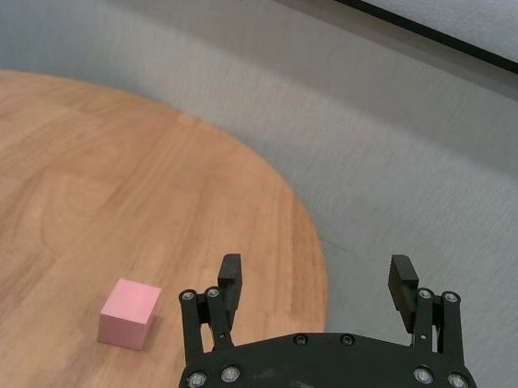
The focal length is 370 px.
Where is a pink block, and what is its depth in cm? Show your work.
Location: (127, 311)
Edge pixels: (104, 307), (152, 320)
Apparent size = √((152 - 104)² + (320 - 307)²) = 50 px
True size ≈ 3.2 cm
Depth = focal length · true size / apparent size = 370 · 3.2 / 50 = 23.7 cm
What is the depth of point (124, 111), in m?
0.53
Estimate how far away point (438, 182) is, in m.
0.53
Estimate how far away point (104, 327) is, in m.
0.24
